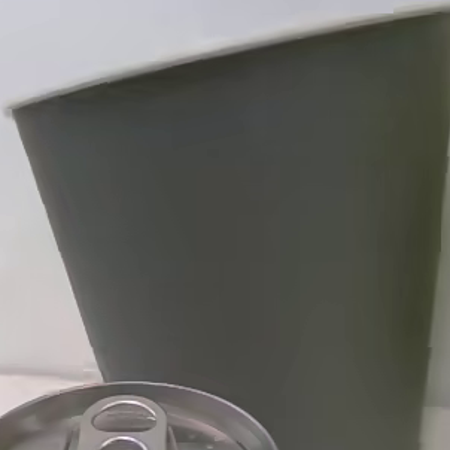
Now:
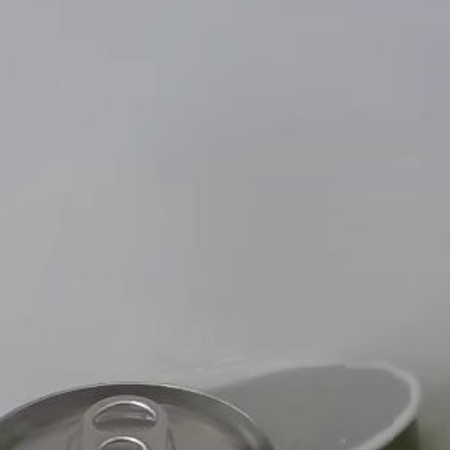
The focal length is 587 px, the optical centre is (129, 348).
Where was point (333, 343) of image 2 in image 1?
[347, 15]
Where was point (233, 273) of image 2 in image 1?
out of view
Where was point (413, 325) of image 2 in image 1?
out of view
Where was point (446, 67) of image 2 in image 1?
out of view
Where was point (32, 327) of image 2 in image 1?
out of view
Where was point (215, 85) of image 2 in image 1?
out of view
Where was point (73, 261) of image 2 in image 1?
out of view
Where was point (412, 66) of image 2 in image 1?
out of view
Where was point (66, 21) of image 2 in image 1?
out of view
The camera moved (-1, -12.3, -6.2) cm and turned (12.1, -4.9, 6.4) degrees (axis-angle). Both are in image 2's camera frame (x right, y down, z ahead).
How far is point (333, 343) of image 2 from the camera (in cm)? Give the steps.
Same point in image 1: (347, 15)
Lens distortion: too large to triangulate
Depth by eye ≈ 40.0 cm
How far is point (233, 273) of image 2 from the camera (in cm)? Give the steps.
Same point in image 1: out of view, so can't triangulate
Depth by eye ≈ 42.1 cm
